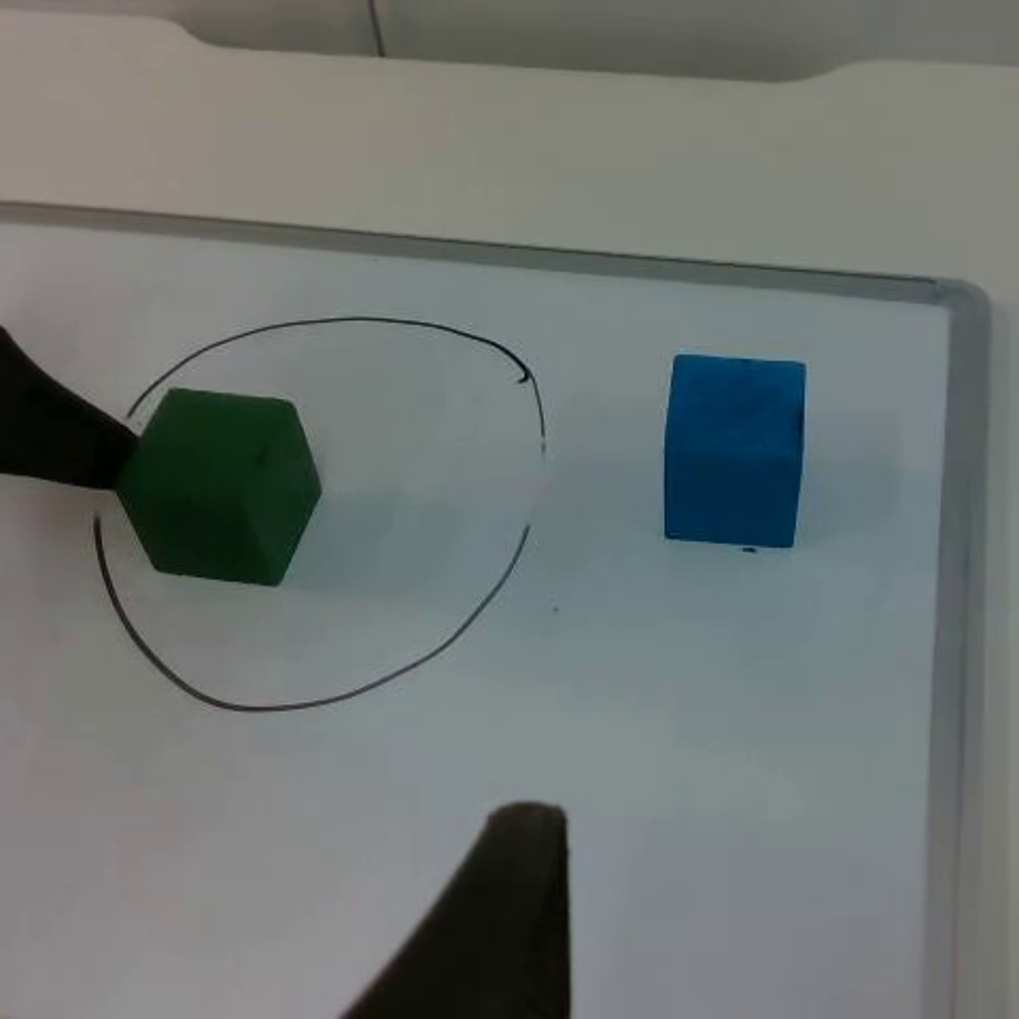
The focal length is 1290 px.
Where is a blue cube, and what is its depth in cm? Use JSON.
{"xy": [737, 453], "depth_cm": 44.3}
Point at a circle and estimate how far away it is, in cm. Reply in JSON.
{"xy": [264, 699], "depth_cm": 44.6}
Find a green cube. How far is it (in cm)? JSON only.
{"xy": [219, 485], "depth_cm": 44.3}
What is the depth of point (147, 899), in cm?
40.0
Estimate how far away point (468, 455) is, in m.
0.518
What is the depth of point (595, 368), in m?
0.549
